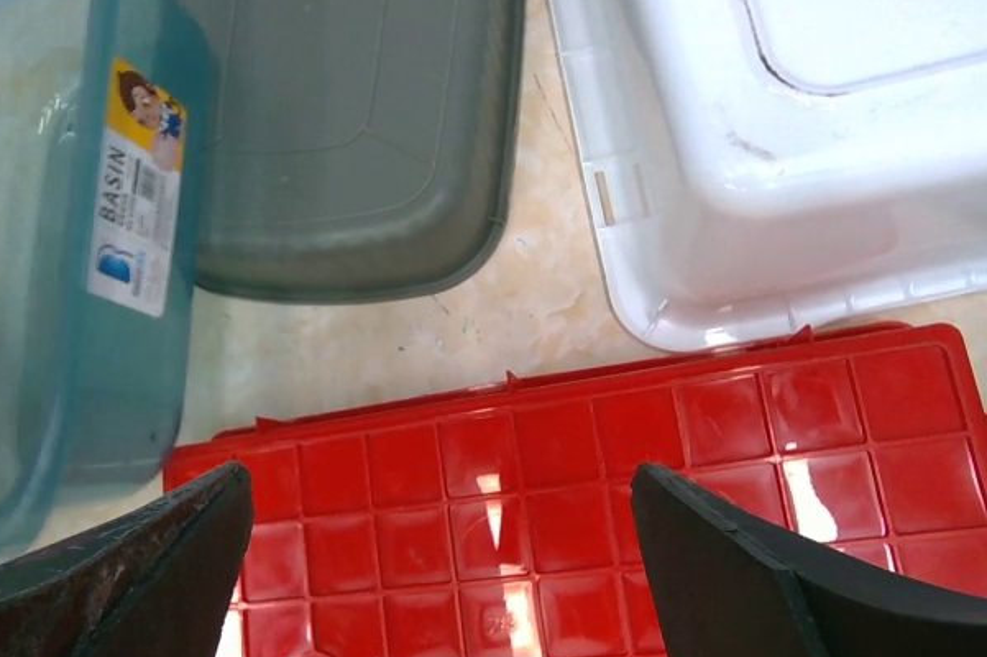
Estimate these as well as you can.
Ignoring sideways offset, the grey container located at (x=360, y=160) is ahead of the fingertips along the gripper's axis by 0.268 m.
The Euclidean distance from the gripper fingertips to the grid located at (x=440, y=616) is 0.184 m.
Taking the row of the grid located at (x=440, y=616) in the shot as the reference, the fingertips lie above it.
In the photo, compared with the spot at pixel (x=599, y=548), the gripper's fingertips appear higher.
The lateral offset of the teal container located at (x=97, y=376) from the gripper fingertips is 0.174 m left.
